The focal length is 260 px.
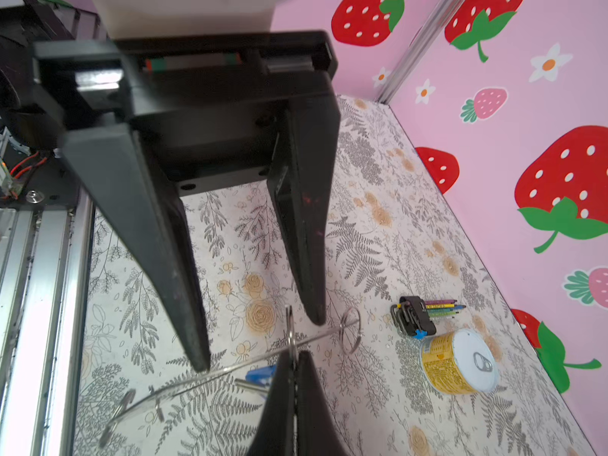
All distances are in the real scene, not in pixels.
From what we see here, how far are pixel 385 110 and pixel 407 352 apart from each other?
0.637m

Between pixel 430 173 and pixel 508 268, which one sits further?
pixel 430 173

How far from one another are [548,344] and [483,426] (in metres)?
0.267

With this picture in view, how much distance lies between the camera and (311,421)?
2.54 inches

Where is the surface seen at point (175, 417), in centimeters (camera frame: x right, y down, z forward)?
(-12.5, 17.3, 24.9)

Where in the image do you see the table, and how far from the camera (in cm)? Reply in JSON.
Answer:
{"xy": [369, 244], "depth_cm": 47.0}

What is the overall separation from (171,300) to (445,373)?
0.398 meters

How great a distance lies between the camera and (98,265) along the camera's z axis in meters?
0.281

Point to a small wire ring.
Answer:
[290,330]

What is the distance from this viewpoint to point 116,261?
0.290m

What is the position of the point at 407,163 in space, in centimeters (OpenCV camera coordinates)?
(26.8, -15.6, 66.8)

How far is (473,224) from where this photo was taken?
63.3 centimetres

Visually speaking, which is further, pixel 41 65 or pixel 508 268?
pixel 508 268

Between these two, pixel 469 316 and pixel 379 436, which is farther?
pixel 469 316

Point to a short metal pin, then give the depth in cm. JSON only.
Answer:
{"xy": [247, 385], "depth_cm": 28.0}

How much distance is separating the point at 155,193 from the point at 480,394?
52.6 cm

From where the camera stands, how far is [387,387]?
353mm

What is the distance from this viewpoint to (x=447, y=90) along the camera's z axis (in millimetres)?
671

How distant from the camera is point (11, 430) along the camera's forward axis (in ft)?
0.666

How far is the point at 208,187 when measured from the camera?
5.24 inches
